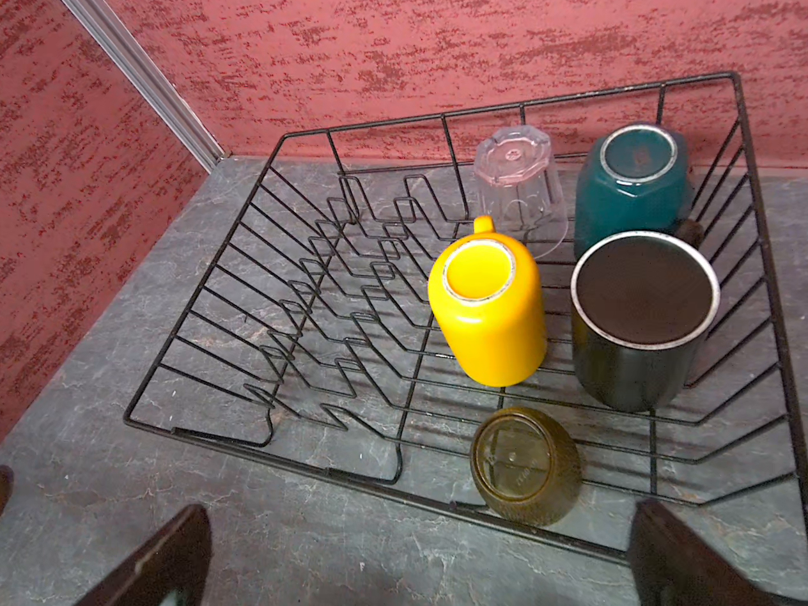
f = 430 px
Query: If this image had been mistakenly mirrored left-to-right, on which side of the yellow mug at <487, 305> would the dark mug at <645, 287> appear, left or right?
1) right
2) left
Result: 2
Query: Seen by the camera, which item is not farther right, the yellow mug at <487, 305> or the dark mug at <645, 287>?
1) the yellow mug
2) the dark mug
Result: 1
